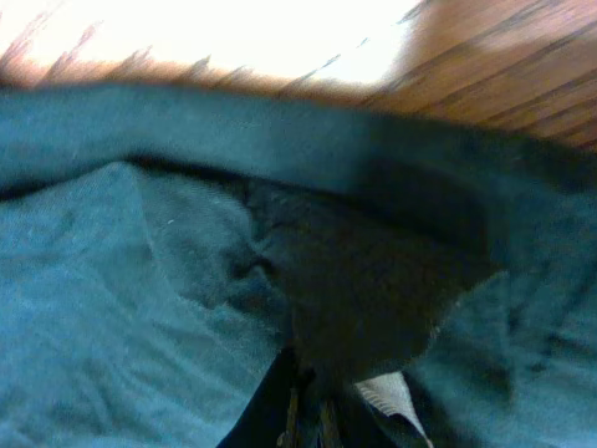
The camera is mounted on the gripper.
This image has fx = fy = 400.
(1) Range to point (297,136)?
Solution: 0.110 m.
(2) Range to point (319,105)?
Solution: 0.104 m.
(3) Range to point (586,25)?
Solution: 0.081 m.
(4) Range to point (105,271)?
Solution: 0.141 m.
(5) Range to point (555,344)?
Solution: 0.111 m.
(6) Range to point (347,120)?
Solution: 0.105 m.
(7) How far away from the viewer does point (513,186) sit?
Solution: 0.101 m.
